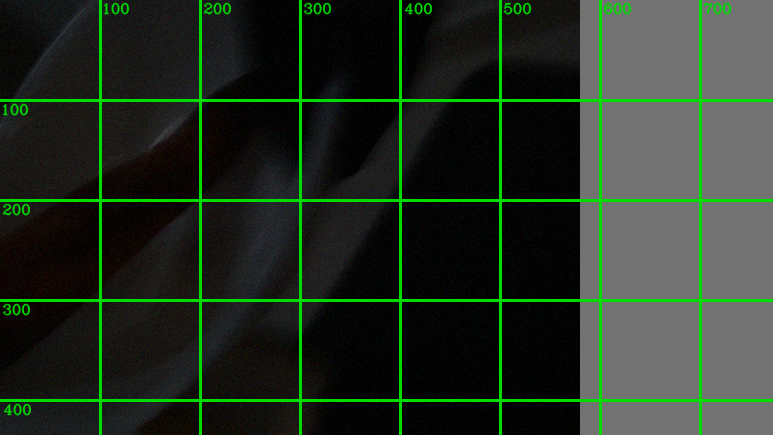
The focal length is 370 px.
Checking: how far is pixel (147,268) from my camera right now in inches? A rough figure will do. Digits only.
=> 5
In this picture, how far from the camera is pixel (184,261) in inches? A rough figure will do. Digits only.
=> 5
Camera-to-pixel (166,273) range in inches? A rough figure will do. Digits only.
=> 5
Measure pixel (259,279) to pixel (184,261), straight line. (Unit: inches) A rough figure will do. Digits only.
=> 3
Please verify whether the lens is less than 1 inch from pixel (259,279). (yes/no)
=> no
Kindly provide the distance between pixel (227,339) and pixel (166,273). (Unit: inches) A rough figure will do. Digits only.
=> 3
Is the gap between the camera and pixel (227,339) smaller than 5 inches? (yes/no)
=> yes
